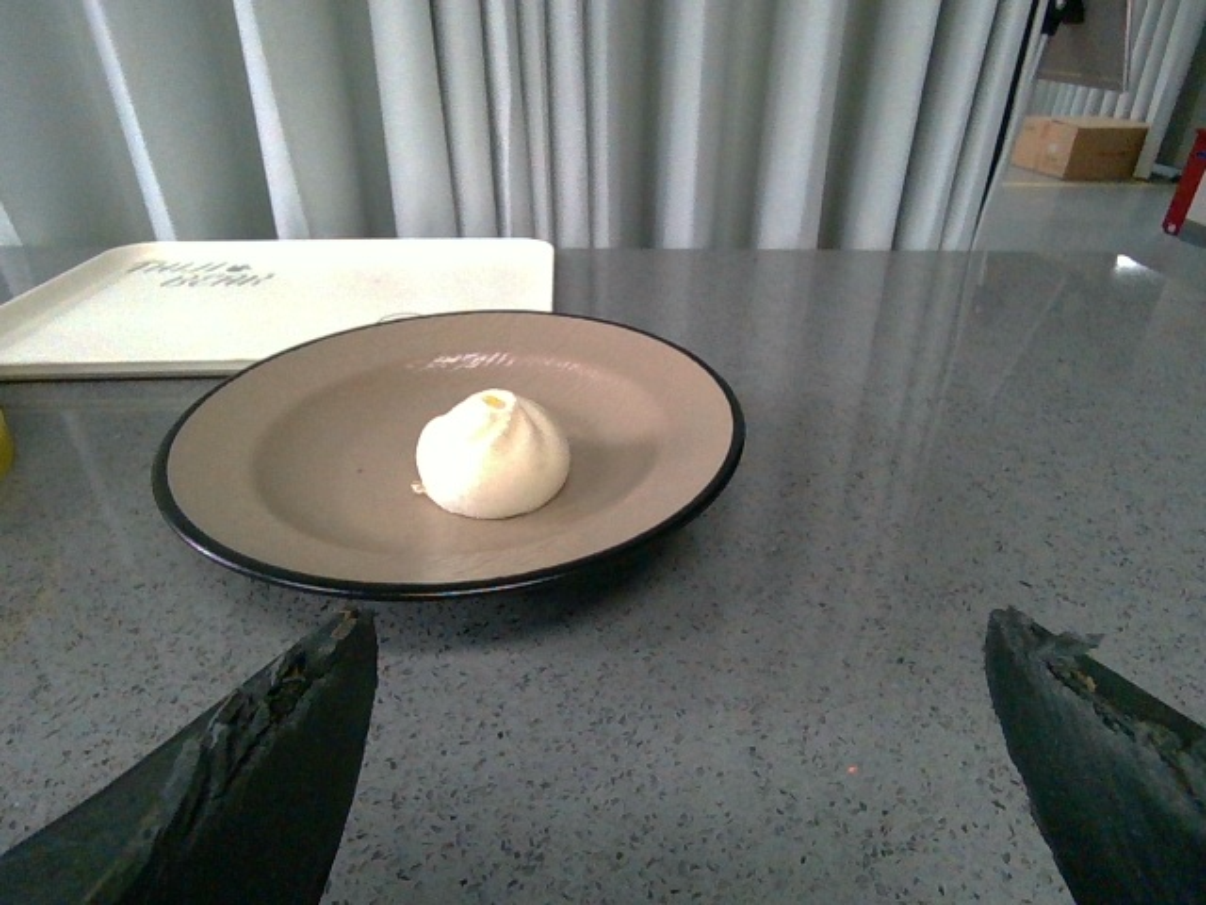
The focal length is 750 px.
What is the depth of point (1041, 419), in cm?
41.2
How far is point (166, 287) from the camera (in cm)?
59.0
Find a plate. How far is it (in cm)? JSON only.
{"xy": [287, 472], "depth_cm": 30.3}
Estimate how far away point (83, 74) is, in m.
0.67
